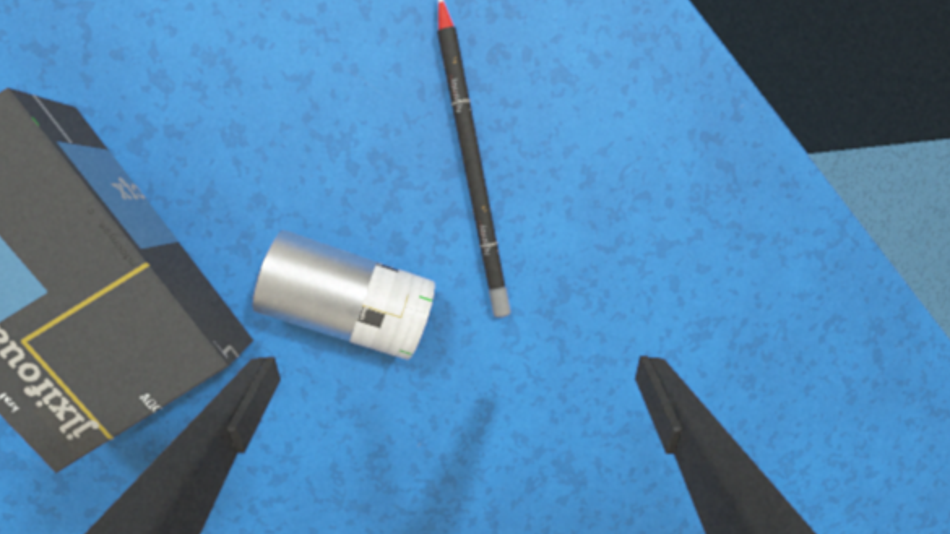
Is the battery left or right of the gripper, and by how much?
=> 42 mm to the left
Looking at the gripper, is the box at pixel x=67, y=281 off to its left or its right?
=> left
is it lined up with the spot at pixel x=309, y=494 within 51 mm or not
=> no
